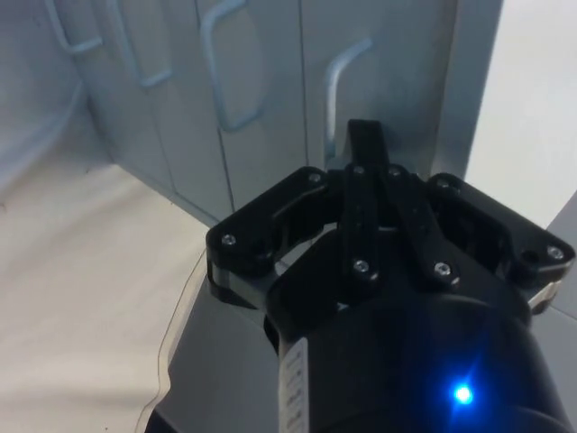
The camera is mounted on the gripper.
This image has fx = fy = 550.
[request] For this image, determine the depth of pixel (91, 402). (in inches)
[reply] 25.5
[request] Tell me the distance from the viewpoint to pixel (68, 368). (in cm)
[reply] 59.3
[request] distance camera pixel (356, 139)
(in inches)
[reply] 8.4
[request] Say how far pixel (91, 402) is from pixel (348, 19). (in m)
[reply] 0.578
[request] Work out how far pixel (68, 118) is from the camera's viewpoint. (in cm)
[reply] 46.2
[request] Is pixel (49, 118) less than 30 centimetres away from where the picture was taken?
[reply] no
